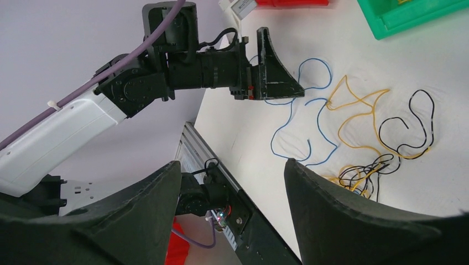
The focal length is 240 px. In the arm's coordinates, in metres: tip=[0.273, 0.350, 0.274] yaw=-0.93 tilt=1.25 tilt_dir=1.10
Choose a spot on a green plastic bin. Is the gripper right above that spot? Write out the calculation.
Green plastic bin: pixel (391, 16)
Where the gripper would land: (397, 165)
Offset right in the picture ≈ 0.026 m (measured parallel to the ground, though from here the point appears left of the landing spot)
Offset up in the picture ≈ 0.172 m
Picture right, in the arm's axes = (cos(yaw), sin(yaw)) = (cos(-0.93), sin(-0.93)) = (0.598, -0.802)
Picture up, in the arm's axes = (-sin(yaw), cos(yaw)) = (0.802, 0.598)
Move = offset right × picture right + offset up × picture up = 0.026 × (0.598, -0.802) + 0.172 × (0.802, 0.598) = (0.153, 0.082) m
New position = tip + move = (0.273, 0.350) + (0.153, 0.082) = (0.426, 0.432) m
Length of the move = √(0.153² + 0.082²) = 0.174 m
Lined up (within 0.02 m)? 0.174 ≥ 0.02, so no
